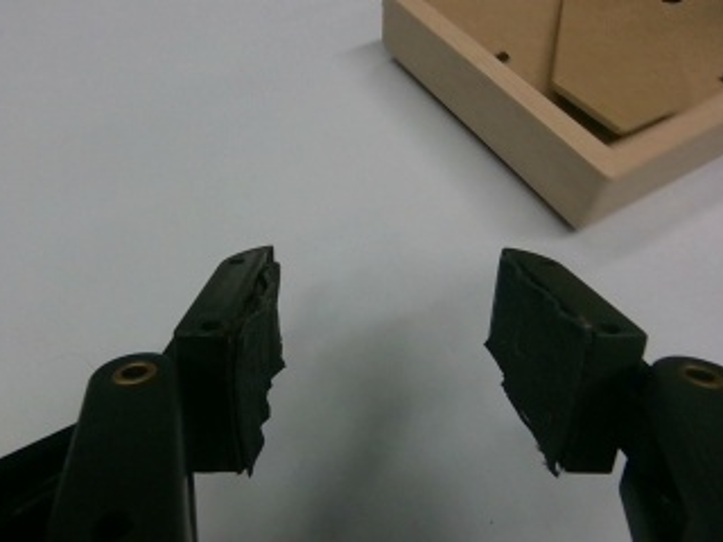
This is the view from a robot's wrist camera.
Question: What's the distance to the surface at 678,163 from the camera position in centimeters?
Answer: Looks like 16.3 cm.

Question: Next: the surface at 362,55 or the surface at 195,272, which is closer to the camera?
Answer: The nearer one is the surface at 195,272.

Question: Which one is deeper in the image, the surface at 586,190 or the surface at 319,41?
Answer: The surface at 319,41, I'd say.

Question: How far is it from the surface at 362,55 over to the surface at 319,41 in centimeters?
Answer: Roughly 2.3 cm.

